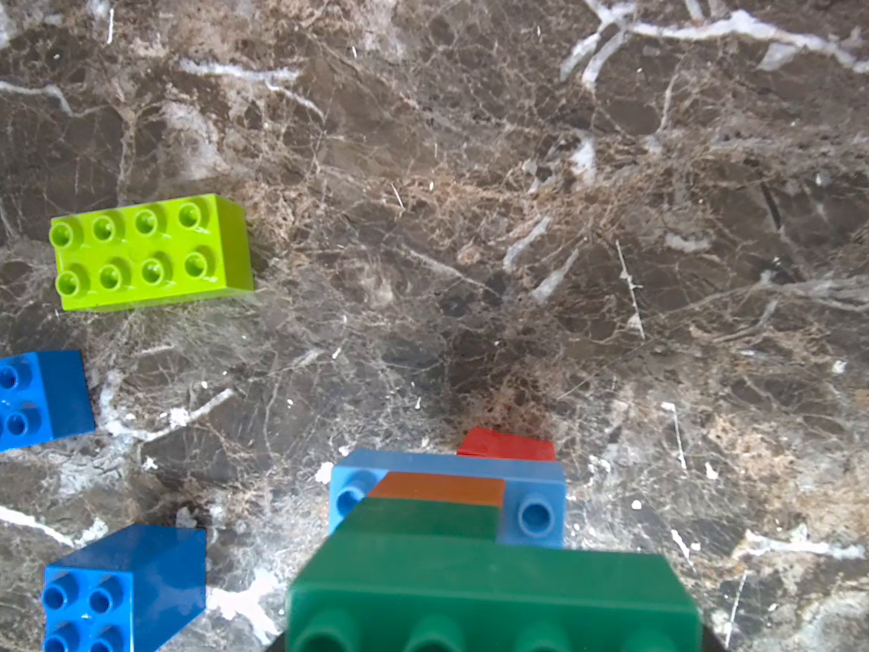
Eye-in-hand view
Relative to the camera, the lime green brick located at (159, 253) sits at a depth of 18.4 cm.
The estimated depth of the blue square brick located at (124, 593) from the camera is 17.1 cm.
The lime green brick located at (159, 253) lies at a distance from the blue square brick located at (124, 593) of about 10.9 cm.
In real life, the lime green brick located at (159, 253) is about 6.7 cm long.
